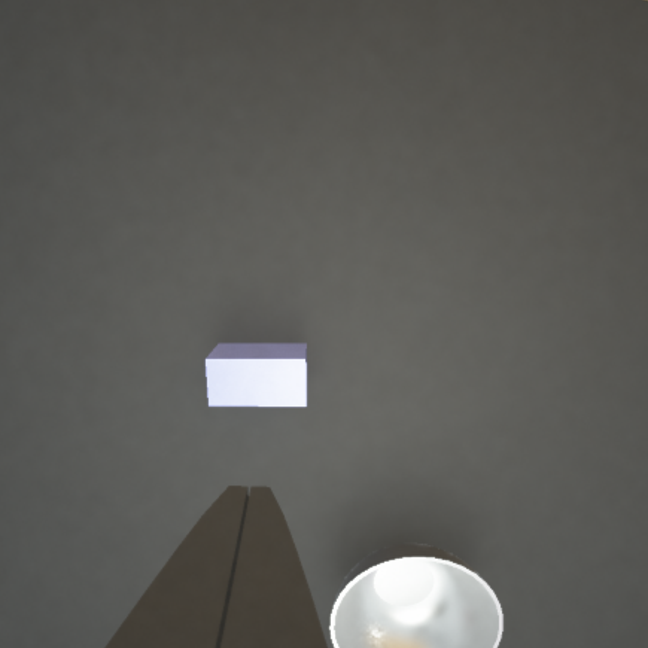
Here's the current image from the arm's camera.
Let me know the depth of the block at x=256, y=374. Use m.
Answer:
~0.30 m
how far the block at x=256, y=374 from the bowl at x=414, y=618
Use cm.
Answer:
~29 cm
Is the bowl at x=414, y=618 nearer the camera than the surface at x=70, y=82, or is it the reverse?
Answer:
the surface at x=70, y=82
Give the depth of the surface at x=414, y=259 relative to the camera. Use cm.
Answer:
~34 cm
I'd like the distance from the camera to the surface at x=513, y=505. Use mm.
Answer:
~380 mm
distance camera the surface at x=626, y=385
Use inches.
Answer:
~14 in
